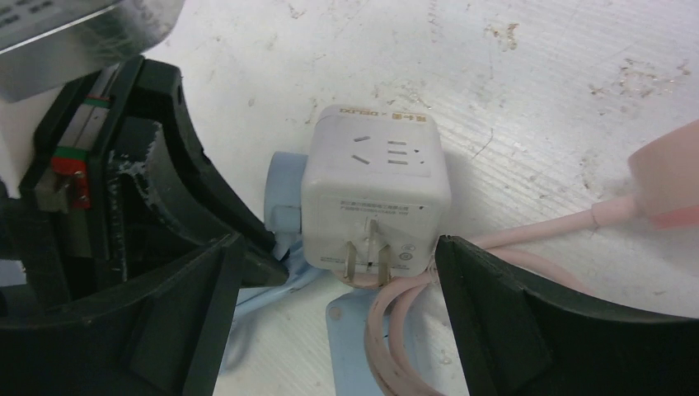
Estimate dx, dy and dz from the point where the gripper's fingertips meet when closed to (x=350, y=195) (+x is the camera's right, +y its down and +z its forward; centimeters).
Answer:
(0.4, -1.9, -1.2)

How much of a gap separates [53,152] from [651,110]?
0.772 ft

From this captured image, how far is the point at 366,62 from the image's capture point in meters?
0.240

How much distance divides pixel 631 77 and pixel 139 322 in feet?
0.725

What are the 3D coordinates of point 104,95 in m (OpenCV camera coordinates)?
(-0.078, -0.033, 0.113)

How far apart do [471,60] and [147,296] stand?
201 millimetres

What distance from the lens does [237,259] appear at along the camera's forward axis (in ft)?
0.469

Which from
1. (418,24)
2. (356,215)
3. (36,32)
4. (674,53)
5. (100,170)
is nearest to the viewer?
(36,32)

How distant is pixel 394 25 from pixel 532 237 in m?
0.155

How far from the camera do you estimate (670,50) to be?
0.164 m

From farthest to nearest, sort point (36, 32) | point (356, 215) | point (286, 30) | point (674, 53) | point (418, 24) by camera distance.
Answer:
point (286, 30) > point (418, 24) > point (674, 53) > point (356, 215) > point (36, 32)

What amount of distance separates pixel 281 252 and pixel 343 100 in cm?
11.5

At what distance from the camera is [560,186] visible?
180 millimetres

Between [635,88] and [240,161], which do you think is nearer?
[635,88]

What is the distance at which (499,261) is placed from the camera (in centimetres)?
10.9

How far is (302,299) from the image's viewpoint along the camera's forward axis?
9.72 inches

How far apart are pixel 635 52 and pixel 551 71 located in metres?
0.036

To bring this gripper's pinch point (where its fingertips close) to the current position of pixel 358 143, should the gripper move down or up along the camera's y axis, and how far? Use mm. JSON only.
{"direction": "up", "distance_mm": 40}

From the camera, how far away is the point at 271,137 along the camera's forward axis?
0.274 m

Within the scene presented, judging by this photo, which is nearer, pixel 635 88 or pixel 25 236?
pixel 25 236

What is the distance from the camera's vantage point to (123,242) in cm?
11.9

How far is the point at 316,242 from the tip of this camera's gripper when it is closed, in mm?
11

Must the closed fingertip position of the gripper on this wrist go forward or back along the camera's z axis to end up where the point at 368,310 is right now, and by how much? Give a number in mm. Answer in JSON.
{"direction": "forward", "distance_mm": 43}

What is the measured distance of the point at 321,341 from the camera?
0.776 ft

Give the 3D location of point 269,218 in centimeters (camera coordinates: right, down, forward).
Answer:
(-3.5, 0.9, 16.2)

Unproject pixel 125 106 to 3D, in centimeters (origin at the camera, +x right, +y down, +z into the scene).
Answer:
(-7.1, -2.9, 11.3)

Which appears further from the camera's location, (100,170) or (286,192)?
(286,192)
